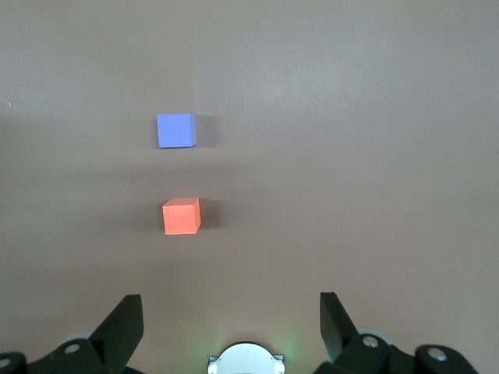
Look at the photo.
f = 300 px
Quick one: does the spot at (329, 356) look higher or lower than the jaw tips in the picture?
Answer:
Lower.
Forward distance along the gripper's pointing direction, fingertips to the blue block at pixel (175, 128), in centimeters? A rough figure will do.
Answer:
Roughly 41 centimeters.
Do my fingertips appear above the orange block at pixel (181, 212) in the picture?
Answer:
No.
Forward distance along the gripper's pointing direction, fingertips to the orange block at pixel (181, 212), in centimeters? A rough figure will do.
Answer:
Roughly 43 centimeters.
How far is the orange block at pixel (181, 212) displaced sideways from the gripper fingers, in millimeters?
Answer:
Left by 122 millimeters.
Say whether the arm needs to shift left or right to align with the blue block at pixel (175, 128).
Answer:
Left.
